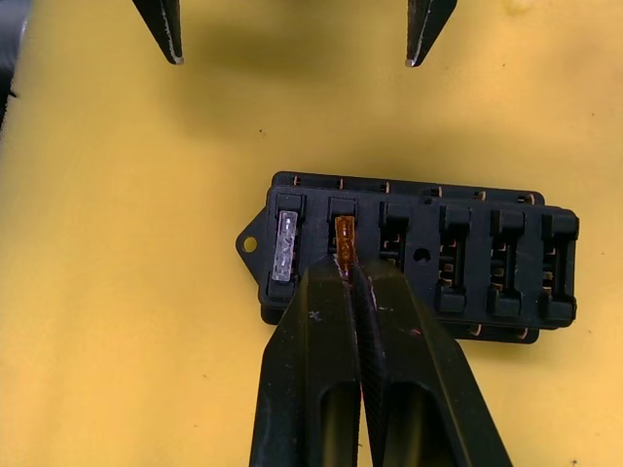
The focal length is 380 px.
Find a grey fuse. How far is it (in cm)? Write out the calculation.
Pixel: (285, 245)
Edge pixels: (280, 281), (290, 211)
Size in the image = sqrt((290 - 280)^2 + (281 - 211)^2) = 71 px
Actual size: about 1.9 cm
Depth = focal length * actual size / size in the image = 380 * 1.9 / 71 = 10.2 cm
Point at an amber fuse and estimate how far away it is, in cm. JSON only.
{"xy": [344, 237], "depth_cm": 10.1}
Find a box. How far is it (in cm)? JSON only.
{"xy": [419, 255], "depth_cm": 10.7}
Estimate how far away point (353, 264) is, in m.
0.095
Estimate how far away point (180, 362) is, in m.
0.132
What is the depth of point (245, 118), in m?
0.139
